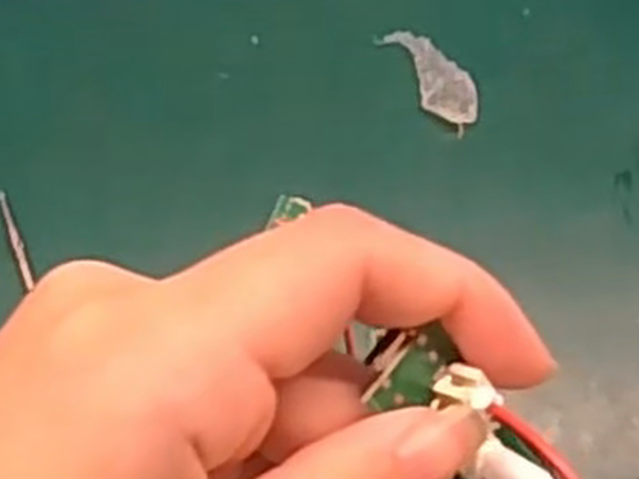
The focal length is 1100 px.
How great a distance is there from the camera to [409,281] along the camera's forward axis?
0.159 metres

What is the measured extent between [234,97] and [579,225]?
0.529ft

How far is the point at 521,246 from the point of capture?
1.585 ft

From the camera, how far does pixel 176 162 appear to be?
483 millimetres

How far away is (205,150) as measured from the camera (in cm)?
48.7

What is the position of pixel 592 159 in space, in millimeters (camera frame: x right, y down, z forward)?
(121, -36, 506)

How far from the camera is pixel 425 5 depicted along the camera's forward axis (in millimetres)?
533

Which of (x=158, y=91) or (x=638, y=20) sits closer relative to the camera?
(x=158, y=91)

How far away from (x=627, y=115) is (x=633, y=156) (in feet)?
0.072

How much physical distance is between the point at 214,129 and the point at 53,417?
0.362 metres

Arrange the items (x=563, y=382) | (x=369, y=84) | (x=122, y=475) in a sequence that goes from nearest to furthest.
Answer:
(x=122, y=475), (x=563, y=382), (x=369, y=84)

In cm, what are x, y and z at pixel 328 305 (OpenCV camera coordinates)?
(0.1, 0.9, 15.3)

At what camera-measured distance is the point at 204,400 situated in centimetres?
14.1

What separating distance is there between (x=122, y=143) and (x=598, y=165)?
21.2 cm

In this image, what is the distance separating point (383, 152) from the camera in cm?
49.5

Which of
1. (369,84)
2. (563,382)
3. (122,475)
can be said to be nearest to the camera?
(122,475)

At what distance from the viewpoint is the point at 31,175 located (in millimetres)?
468

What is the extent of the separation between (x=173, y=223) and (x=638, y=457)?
0.685 feet

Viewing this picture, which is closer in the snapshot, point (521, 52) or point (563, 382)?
point (563, 382)

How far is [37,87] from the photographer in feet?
1.605

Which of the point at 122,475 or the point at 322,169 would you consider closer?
the point at 122,475

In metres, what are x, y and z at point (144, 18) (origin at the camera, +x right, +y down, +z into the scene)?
(-0.082, -0.104, 0.514)

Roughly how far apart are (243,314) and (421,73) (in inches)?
14.99
